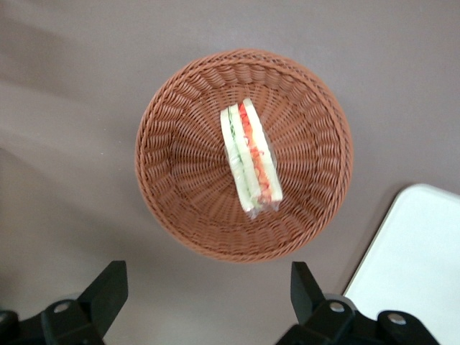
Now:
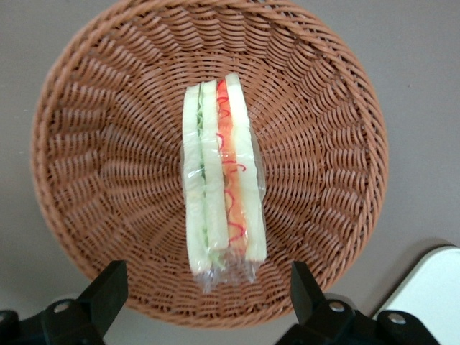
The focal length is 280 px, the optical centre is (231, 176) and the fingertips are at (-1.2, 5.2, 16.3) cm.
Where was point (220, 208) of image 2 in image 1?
[253, 176]
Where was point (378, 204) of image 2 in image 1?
[350, 163]
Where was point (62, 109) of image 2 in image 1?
[150, 137]
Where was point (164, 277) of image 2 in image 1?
[222, 234]
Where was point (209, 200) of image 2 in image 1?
[246, 173]
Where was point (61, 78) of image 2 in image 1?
[149, 120]
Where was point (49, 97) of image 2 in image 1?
[143, 132]
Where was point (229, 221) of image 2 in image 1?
[259, 182]
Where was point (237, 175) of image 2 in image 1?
[259, 157]
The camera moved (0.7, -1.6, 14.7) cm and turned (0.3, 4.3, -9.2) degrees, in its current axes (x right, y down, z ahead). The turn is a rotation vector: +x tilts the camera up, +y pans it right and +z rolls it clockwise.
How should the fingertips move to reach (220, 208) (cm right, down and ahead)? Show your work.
In image 1: (253, 176)
Lens distortion: small
Without the rotation = (253, 176) rotated by (-0.3, -4.3, 9.2) degrees = (232, 179)
Parallax in y = 179 - 208 = -29 px
Pixels from centre = 179 - 176 = 3 px
Depth = (focal length · move down - pixels from centre · move ahead) / parallax = (280 · (-1.6) - 3 · 14.7) / (-29) = (-448 - 44.1) / (-29) = -492.1 / (-29) = 17.0 cm
Right of the camera = (x - centre x) · depth / focal length = (220 - 231) · 17.0 / 280 = -0.7 cm
Down from the camera = (y - centre y) · depth / focal length = (208 - 176) · 17.0 / 280 = 1.9 cm
Offset = (right, down, depth) - fingertips = (-0.7, 1.9, 17.0) - (-1.2, 5.2, 16.3) = (0.5, -3.3, 0.7) cm
Between the fingers? no
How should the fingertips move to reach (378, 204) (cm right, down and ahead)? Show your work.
In image 1: (350, 163)
Lens distortion: small
Without the rotation = (350, 163) rotated by (-0.3, -4.3, 9.2) degrees = (326, 182)
Parallax in x = 326 - 378 = -52 px
Pixels from centre = 326 - 231 = 95 px
Depth = (focal length · move right - pixels from centre · move ahead) / parallax = (280 · 0.7 - 95 · 14.7) / (-52) = (196 - 1396.5) / (-52) = -1200.5 / (-52) = 23.1 cm
Right of the camera = (x - centre x) · depth / focal length = (378 - 231) · 23.1 / 280 = 12.1 cm
Down from the camera = (y - centre y) · depth / focal length = (204 - 176) · 23.1 / 280 = 2.3 cm
Offset = (right, down, depth) - fingertips = (12.1, 2.3, 23.1) - (-1.2, 5.2, 16.3) = (13.3, -2.9, 6.8) cm
Between the fingers? no
